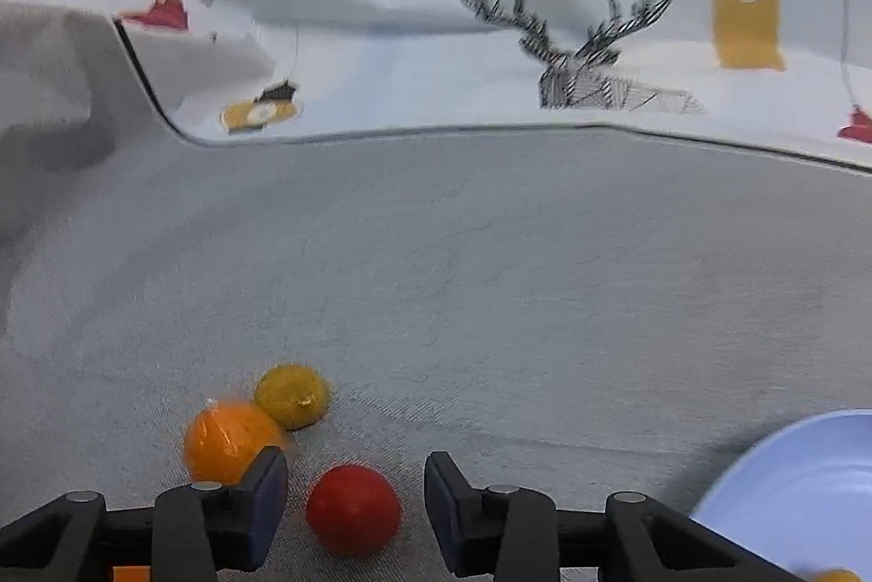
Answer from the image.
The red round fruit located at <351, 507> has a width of 0.032 m.
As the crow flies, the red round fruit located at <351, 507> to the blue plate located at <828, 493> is 0.183 m.
